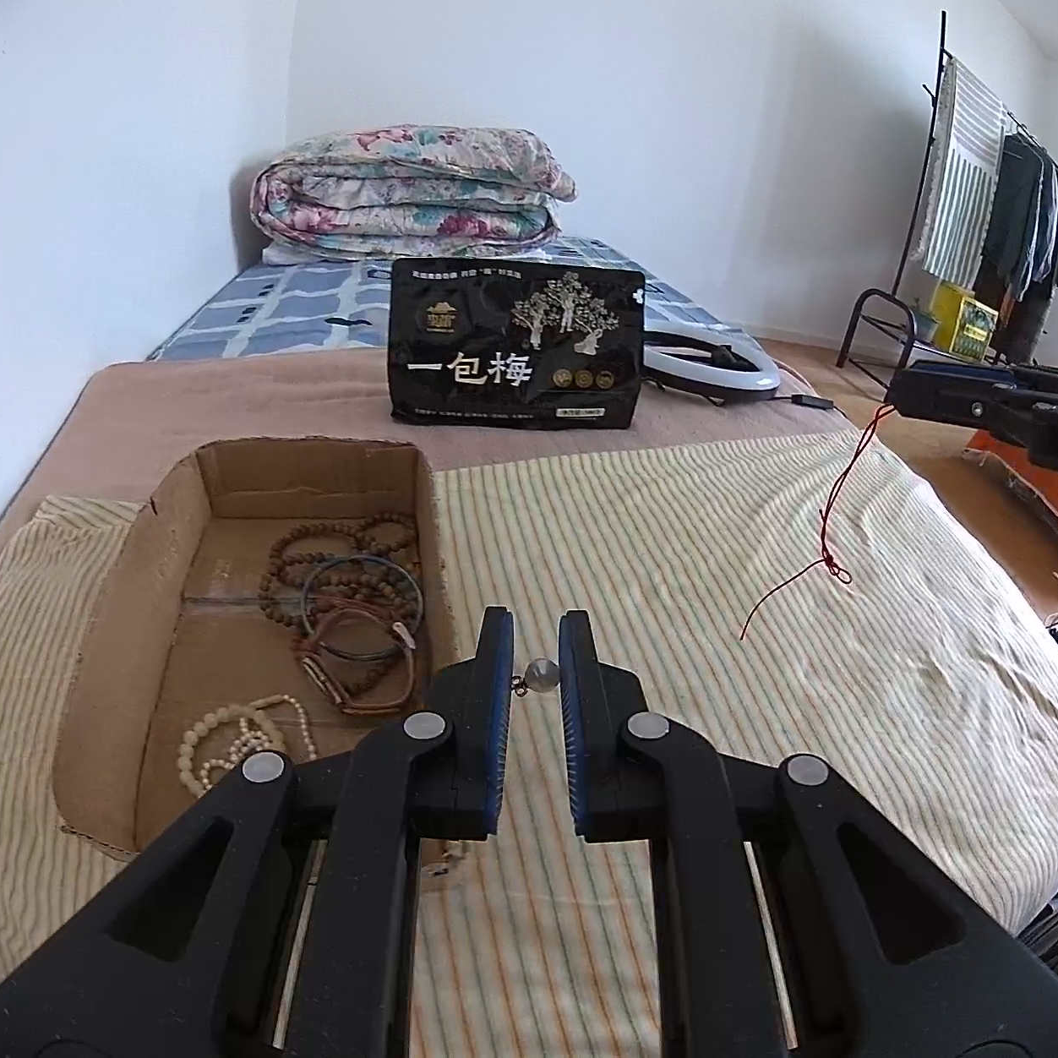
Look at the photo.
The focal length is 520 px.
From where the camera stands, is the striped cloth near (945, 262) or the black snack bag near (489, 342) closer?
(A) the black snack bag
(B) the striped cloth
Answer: (A)
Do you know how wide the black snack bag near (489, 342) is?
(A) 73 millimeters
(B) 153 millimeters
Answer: (B)
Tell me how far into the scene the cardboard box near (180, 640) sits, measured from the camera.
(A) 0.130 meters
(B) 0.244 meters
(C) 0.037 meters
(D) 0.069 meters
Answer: (B)
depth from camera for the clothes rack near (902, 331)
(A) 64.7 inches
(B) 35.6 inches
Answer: (A)
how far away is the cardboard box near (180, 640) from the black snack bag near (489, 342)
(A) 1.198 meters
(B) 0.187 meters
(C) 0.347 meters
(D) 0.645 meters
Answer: (C)
